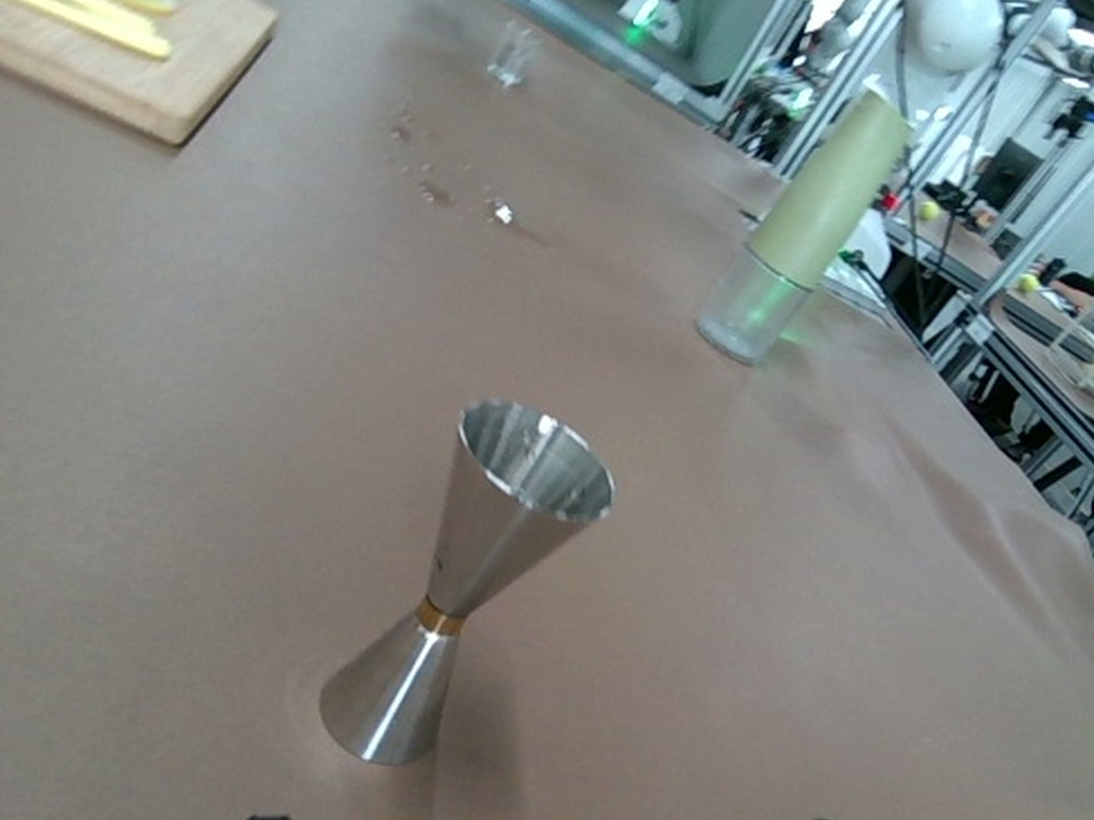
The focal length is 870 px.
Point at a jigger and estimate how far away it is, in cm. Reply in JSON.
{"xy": [529, 484], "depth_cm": 25.2}
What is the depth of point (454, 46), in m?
1.16
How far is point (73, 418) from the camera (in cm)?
31.9
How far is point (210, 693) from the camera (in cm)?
26.6
